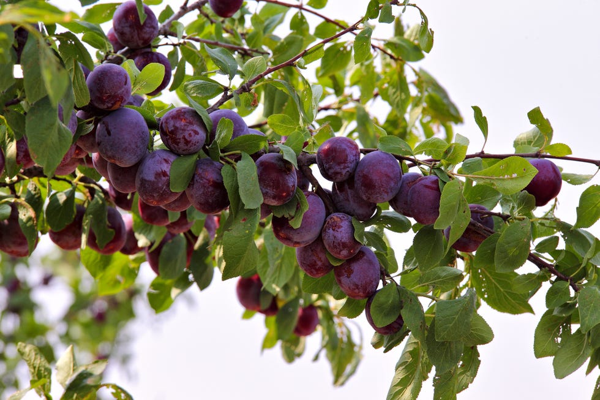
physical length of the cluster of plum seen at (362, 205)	8 in
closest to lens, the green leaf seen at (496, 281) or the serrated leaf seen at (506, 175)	the serrated leaf
